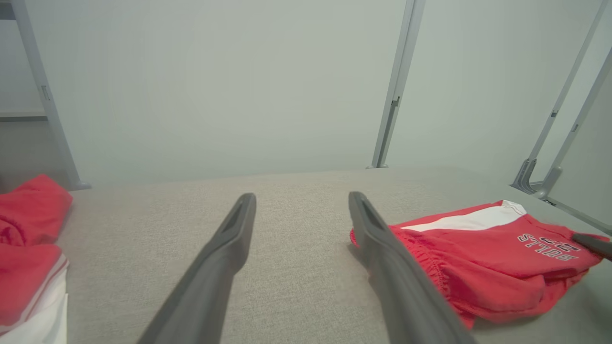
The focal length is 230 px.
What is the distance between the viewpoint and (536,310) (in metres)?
0.226

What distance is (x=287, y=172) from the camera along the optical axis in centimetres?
83.5

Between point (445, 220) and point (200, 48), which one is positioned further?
point (200, 48)

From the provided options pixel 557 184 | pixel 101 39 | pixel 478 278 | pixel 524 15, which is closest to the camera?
pixel 478 278

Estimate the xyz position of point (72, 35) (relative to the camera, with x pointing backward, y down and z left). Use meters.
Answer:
(-0.504, -0.337, 0.535)

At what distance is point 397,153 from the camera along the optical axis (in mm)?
946

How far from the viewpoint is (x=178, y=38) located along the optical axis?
0.571 meters

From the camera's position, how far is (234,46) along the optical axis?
616 mm

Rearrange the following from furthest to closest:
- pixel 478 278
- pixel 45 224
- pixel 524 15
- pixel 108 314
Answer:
pixel 524 15, pixel 45 224, pixel 478 278, pixel 108 314

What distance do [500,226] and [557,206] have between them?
1.246 m

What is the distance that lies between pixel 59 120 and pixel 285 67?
0.606 meters

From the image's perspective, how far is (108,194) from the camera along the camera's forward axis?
377 millimetres

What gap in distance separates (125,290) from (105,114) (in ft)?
1.916

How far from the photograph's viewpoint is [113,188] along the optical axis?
397 millimetres

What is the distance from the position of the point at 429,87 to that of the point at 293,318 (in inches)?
36.07

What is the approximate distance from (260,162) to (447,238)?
1.991 feet

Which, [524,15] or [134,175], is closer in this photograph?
[134,175]

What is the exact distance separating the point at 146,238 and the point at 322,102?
626mm

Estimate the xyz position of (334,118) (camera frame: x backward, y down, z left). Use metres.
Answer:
(-0.794, -0.215, -0.099)

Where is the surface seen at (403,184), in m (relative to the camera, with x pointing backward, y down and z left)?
(-0.485, 0.006, -0.202)

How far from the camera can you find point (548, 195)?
3.747ft

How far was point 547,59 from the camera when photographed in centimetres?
94.8

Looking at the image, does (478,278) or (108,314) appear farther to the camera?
(478,278)
